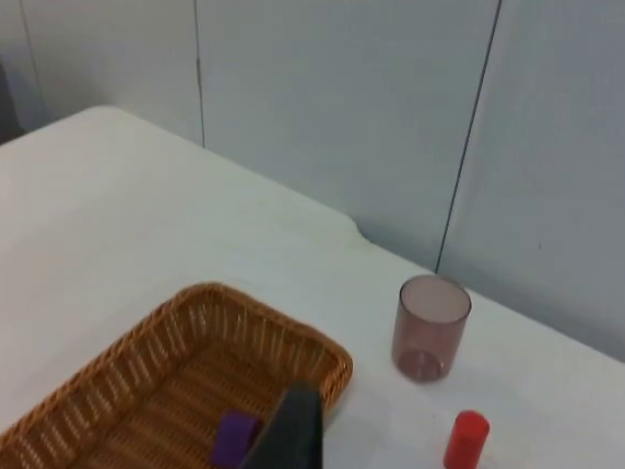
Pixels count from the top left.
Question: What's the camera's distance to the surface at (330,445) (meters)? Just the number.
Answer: 0.606

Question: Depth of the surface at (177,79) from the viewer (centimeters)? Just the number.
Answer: 97.1

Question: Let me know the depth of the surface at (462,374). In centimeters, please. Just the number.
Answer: 68.5

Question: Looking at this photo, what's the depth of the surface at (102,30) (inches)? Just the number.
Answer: 39.8

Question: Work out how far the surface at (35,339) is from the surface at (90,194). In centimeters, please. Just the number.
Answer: 26.2

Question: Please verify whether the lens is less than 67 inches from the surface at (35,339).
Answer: Yep

